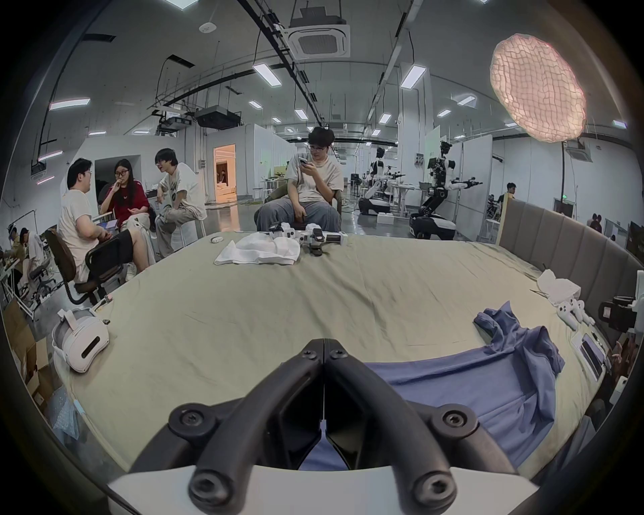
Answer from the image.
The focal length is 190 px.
[request] In this picture, how far from the camera is pixel x=411, y=179?
[reply] ~5.09 m
[request] For pixel x=427, y=399 and pixel x=434, y=147, whose distance to the camera is larger?
[reply] Pixel x=434, y=147
[request] Please tell me the depth of pixel x=200, y=198 as seen from the camera.
[reply] ~1.64 m
[request] i need the depth for pixel x=437, y=179
[reply] ~2.32 m
